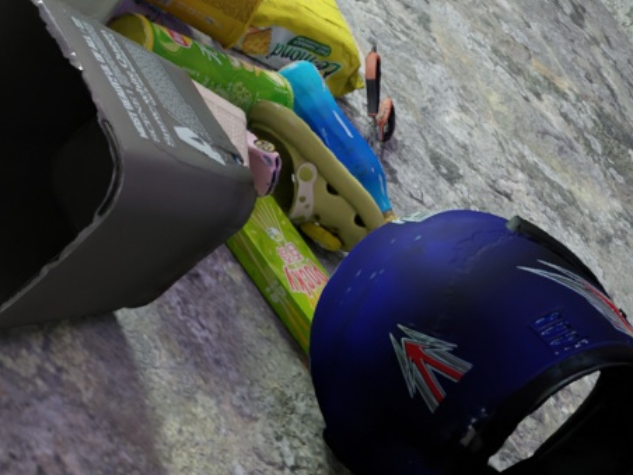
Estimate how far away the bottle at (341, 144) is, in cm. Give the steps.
Edges: (288, 65), (393, 215)
Actual size across the line of sight ≈ 19.6 cm
Apparent size = √((393 − 288)² + (215 − 65)²) = 183 px
Focal length ≈ 1290 px
Distance from the camera = focal length × actual size ÷ apparent size = 1290 × 19.6 ÷ 183 = 138.2 cm
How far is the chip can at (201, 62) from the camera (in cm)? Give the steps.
Edges: (109, 26), (292, 103)
Actual size across the line of sight ≈ 19.4 cm
Apparent size = √((292 − 109)² + (103 − 26)²) = 199 px
Distance from the camera = focal length × actual size ÷ apparent size = 1290 × 19.4 ÷ 199 = 125.8 cm
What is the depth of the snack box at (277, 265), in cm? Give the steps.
Edges: (228, 240), (308, 352)
Actual size across the line of sight ≈ 12.5 cm
Apparent size = √((308 − 228)² + (352 − 240)²) = 138 px
Distance from the camera = focal length × actual size ÷ apparent size = 1290 × 12.5 ÷ 138 = 116.8 cm
